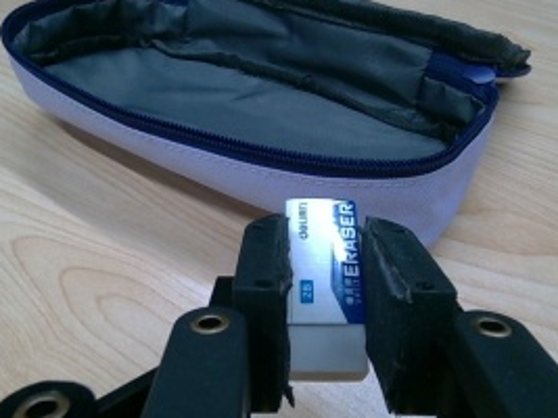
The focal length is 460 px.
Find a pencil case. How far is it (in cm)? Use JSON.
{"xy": [299, 93], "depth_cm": 24.4}
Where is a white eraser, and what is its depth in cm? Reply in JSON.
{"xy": [327, 295], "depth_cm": 9.4}
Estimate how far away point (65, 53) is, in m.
0.242
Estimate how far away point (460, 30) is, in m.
0.196
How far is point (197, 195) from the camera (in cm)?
20.4
